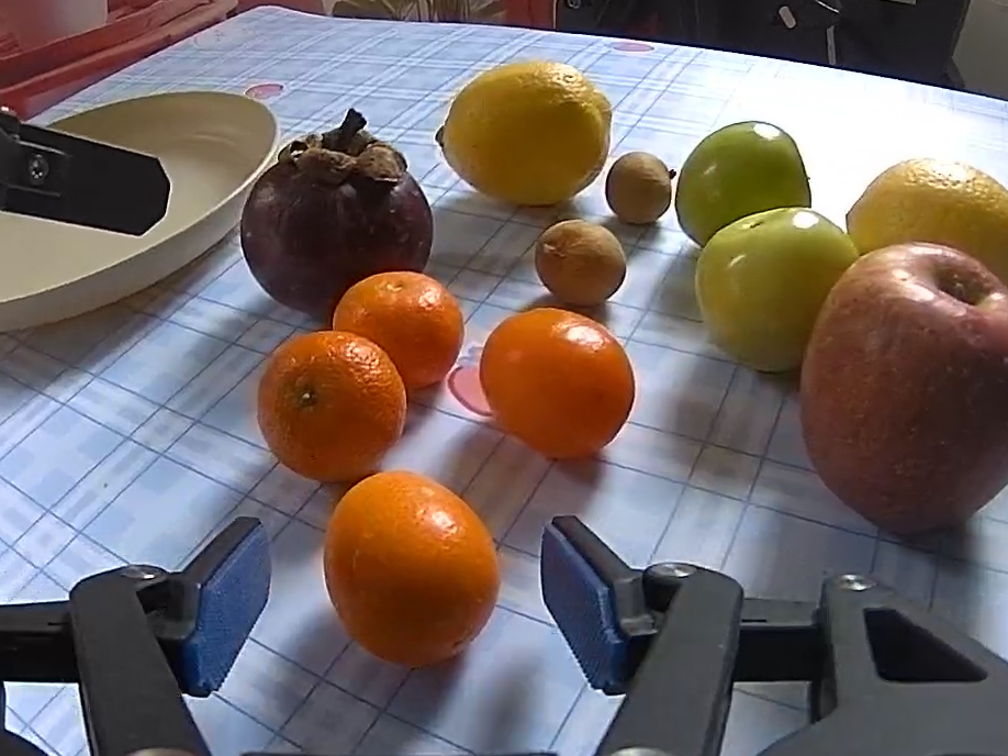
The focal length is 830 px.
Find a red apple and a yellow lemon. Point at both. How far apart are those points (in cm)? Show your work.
Red apple: at (928, 367), depth ≈ 12.8 cm
Yellow lemon: at (525, 134), depth ≈ 26.1 cm
Offset across the image ≈ 8.9 cm
Depth offset = 26.1 - 12.8 = 13.3 cm
Distance = sqrt(offset across the image^2 + depth offset^2) = sqrt(8.9^2 + 13.3^2) = 16.0 cm
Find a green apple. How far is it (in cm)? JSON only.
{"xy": [769, 274], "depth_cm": 18.4}
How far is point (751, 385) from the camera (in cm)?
20.0
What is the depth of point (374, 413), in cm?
18.2
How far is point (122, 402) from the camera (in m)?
0.231
